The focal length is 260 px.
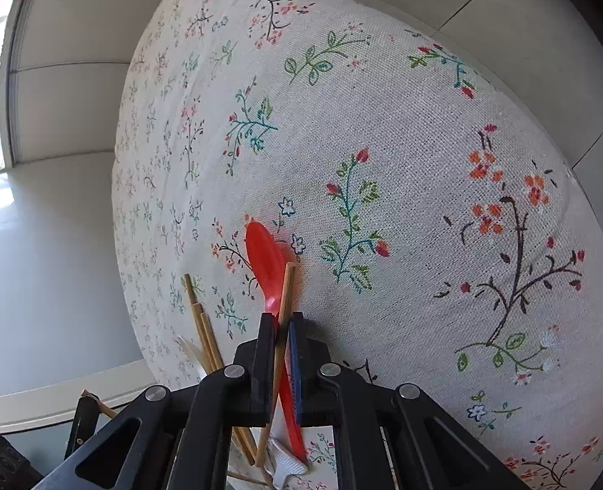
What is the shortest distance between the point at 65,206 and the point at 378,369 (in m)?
0.976

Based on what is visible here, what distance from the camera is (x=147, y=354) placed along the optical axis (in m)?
0.432

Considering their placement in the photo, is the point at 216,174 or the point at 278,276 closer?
the point at 278,276

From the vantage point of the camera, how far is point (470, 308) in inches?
2.76

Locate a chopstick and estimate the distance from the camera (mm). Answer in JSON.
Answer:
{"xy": [286, 295], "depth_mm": 120}

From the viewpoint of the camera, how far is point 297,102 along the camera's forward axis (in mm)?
103

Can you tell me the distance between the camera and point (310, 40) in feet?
0.295

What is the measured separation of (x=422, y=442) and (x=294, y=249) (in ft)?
0.317

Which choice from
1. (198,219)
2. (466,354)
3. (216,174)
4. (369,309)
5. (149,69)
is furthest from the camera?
(149,69)

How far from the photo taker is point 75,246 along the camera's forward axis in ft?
1.827

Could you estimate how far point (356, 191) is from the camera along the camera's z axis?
0.306ft

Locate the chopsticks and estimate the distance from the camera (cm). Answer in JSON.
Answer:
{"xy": [203, 328], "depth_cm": 20.5}

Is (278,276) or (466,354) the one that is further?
(278,276)

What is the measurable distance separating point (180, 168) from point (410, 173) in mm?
190

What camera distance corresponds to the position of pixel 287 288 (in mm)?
120

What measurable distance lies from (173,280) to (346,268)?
8.49 inches

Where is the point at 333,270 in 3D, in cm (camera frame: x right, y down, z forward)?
(1.4, 1.1, 10.8)

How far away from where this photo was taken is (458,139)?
64 millimetres

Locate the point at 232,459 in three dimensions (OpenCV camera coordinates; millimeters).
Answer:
(-97, 321, 270)

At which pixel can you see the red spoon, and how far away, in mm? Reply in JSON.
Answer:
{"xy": [265, 258], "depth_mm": 127}
